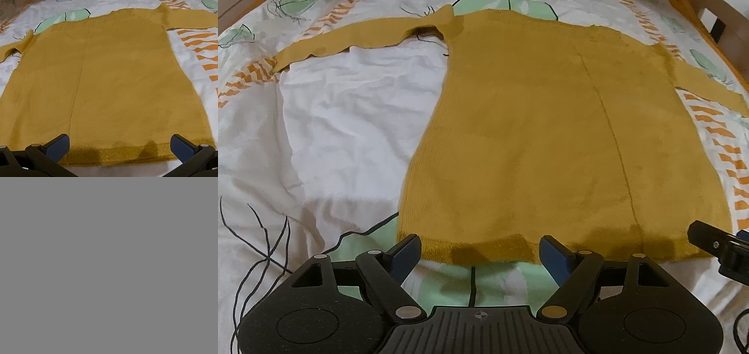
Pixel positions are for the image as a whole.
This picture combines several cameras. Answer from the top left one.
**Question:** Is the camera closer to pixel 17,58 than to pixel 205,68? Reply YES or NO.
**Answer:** NO

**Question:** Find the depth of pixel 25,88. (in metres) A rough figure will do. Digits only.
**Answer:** 0.27

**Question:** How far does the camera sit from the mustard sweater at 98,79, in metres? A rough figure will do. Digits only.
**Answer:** 0.25

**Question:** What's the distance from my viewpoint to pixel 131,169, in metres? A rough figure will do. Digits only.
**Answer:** 0.15

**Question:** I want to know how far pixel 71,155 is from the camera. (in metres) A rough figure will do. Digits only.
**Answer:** 0.17

